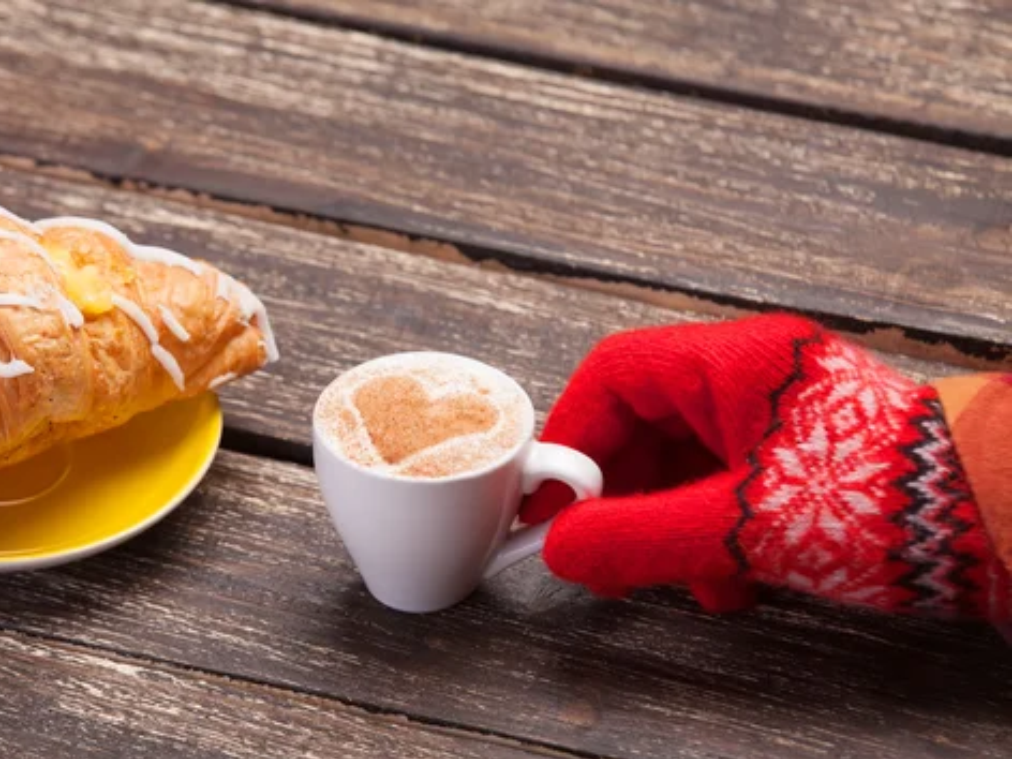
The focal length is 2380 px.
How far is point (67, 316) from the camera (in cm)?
86.9
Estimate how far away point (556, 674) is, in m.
0.848
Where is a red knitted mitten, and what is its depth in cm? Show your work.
Pixel: (766, 474)
Edges: (547, 427), (980, 522)
Apparent span = √((980 − 547)² + (522 − 427)²) = 443 px
Physical span ≈ 15.5 cm
Distance from the camera = focal length × physical span / apparent span = 2380 × 15.5 / 443 = 83.3 cm
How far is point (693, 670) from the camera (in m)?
0.848
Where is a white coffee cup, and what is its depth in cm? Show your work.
Pixel: (442, 513)
Edges: (344, 541), (597, 468)
Apparent span = √((597 − 344)² + (541 − 468)²) = 263 px
Physical span ≈ 9.2 cm
Distance from the camera = focal length × physical span / apparent span = 2380 × 9.2 / 263 = 83.3 cm
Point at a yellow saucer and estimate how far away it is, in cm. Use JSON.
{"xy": [56, 496], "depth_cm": 90.5}
